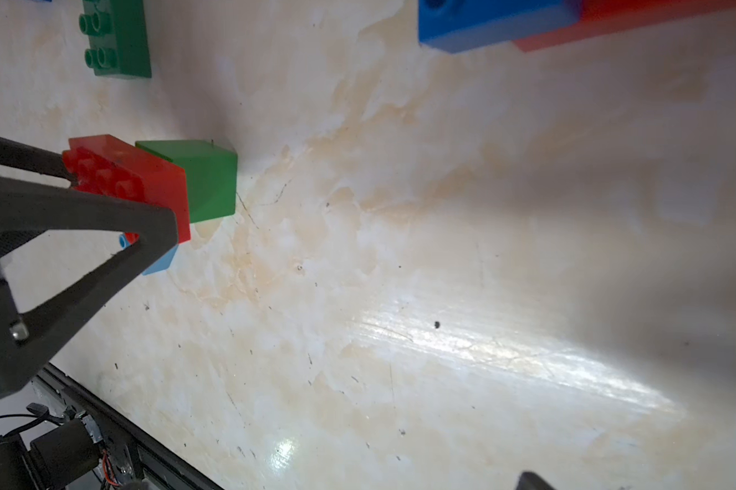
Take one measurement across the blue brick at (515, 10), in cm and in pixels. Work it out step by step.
Actual span ≈ 3.5 cm
Edges: (418, 10), (580, 10)
Apparent span = 580 − 418 = 162 px
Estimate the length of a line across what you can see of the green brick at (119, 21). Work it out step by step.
Actual span ≈ 3.7 cm
Edges: (79, 26), (144, 19)
Apparent span = √((144 − 79)² + (26 − 19)²) = 65 px
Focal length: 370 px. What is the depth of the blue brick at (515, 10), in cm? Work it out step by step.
Depth = focal length × actual span ÷ apparent span = 370 × 3.5 ÷ 162 = 8.0 cm
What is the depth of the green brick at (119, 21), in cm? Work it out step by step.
Depth = focal length × actual span ÷ apparent span = 370 × 3.7 ÷ 65 = 21.1 cm
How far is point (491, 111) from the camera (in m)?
0.123
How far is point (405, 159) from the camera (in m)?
0.144
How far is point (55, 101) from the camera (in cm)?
31.3
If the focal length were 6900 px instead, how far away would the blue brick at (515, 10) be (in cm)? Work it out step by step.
Depth = focal length × actual span ÷ apparent span = 6900 × 3.5 ÷ 162 = 149.1 cm
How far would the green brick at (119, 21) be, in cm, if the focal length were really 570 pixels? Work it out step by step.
Depth = focal length × actual span ÷ apparent span = 570 × 3.7 ÷ 65 = 32.4 cm
